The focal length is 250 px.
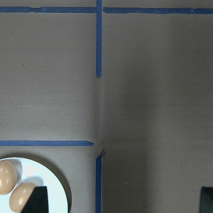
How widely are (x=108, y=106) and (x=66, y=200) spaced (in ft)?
0.611

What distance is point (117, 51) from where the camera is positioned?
450mm

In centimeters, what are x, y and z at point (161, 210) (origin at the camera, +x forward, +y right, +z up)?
(46.3, 10.2, -19.4)

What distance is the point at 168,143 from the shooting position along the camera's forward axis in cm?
45.9

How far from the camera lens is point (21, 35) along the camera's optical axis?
1.456 ft

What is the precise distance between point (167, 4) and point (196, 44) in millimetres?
90

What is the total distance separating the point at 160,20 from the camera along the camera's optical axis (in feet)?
1.479

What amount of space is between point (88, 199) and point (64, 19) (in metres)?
0.332

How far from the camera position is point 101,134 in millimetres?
455

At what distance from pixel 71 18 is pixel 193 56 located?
23.0cm

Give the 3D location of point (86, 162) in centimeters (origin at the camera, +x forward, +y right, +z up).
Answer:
(45.6, -3.7, -10.4)

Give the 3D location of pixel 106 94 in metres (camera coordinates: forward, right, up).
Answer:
(0.452, -0.001, 0.022)

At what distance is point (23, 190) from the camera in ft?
1.400

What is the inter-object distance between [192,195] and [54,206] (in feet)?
0.849

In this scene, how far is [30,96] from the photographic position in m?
0.448

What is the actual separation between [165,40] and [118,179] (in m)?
0.267

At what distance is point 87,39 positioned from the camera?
44.8 cm

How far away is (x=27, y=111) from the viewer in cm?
44.9
